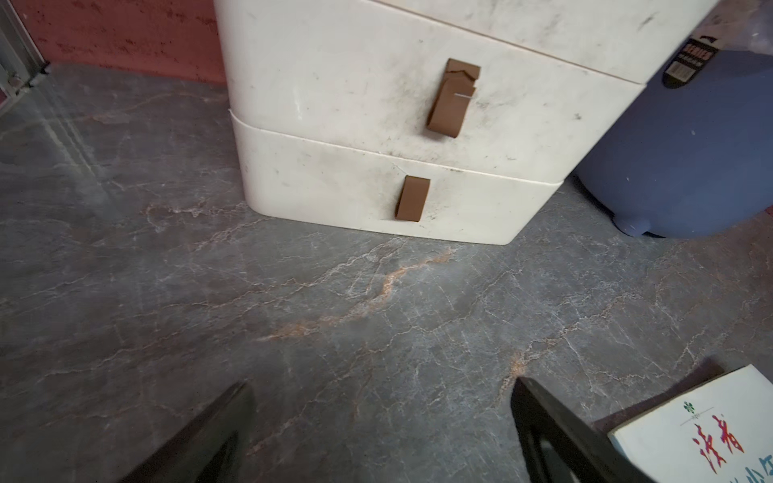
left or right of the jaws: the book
right
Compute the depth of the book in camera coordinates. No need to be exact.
8 inches
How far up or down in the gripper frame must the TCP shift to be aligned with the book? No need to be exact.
down by 5 inches
